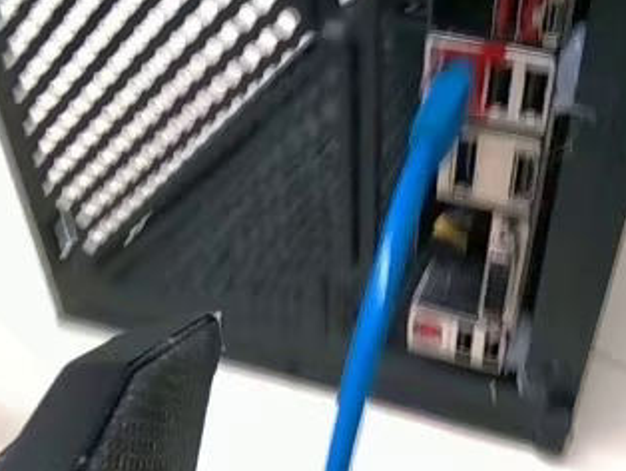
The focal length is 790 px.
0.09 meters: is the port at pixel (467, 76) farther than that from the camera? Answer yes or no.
yes
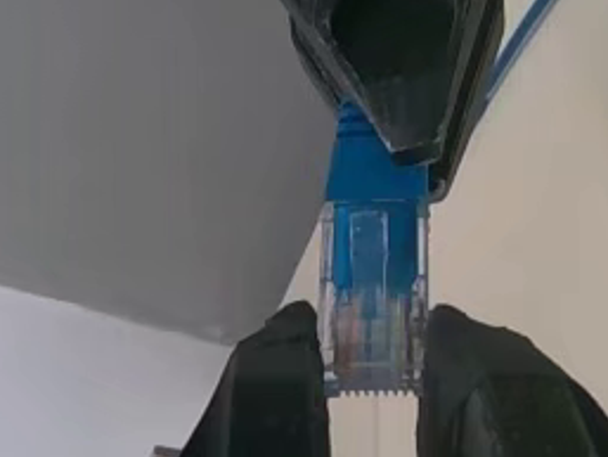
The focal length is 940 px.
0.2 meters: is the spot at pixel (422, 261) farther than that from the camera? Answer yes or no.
no
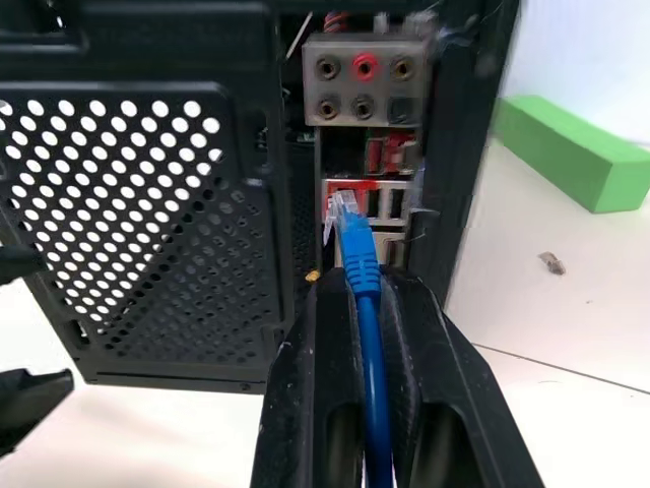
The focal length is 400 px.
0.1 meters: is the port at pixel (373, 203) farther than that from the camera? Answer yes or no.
yes
